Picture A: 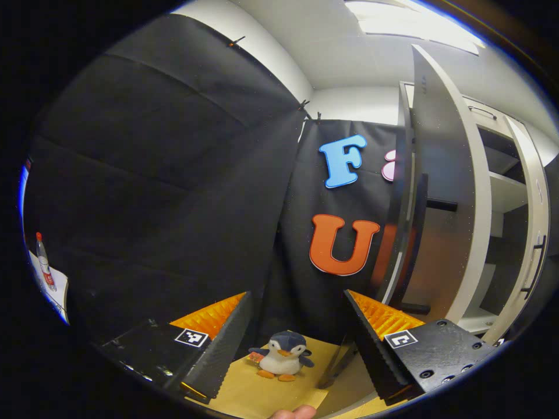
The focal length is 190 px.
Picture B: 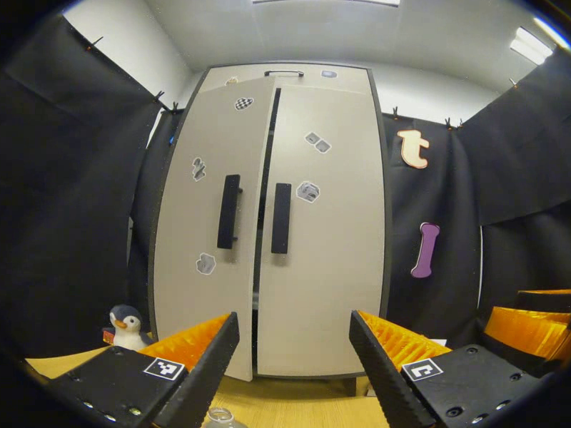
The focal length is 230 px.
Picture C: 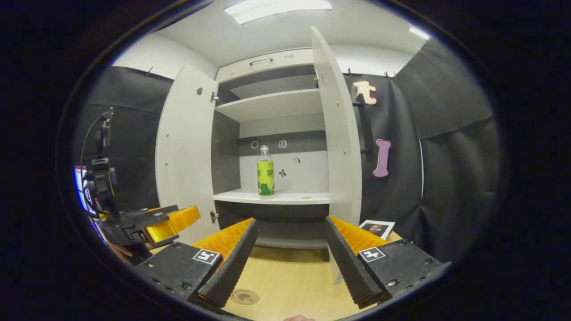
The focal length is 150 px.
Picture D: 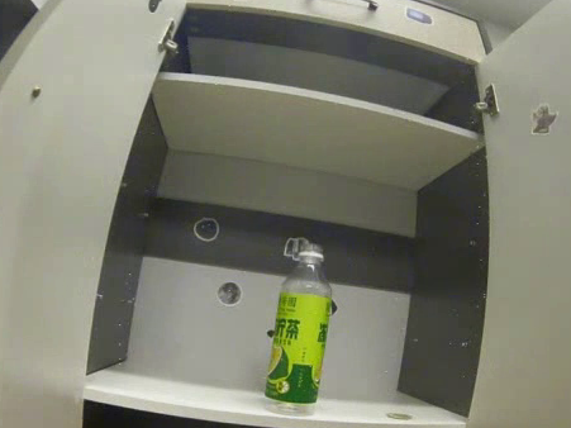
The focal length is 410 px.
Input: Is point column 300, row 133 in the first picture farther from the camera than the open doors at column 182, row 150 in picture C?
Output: yes
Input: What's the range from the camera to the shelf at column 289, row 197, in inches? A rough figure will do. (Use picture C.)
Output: 21in
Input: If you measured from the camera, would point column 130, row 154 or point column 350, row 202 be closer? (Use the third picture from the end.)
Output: point column 350, row 202
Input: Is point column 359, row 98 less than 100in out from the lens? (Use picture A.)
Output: yes
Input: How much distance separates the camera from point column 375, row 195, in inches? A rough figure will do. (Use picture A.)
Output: 33in
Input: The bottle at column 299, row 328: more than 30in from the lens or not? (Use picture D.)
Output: no
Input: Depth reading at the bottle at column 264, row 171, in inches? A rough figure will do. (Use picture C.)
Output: 20in
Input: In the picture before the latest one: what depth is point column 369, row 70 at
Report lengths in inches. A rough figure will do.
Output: 33in
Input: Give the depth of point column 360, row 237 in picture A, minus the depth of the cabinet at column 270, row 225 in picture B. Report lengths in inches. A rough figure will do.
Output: 15in
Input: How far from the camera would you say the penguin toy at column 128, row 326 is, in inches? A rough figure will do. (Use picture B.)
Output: 17in
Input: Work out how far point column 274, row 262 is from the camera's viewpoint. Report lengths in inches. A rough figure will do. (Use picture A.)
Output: 37in
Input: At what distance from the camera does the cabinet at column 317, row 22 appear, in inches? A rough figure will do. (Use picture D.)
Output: 22in
